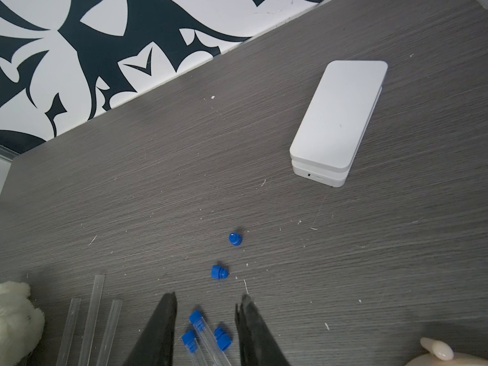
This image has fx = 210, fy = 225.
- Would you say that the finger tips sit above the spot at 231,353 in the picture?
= yes
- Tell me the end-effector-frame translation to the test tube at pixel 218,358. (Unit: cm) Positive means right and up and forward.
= 0.5, -20.7, 8.1
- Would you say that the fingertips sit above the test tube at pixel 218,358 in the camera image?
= yes
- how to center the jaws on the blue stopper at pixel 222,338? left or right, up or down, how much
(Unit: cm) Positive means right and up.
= 1.0, -18.3
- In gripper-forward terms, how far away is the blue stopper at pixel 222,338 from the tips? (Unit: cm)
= 8.9
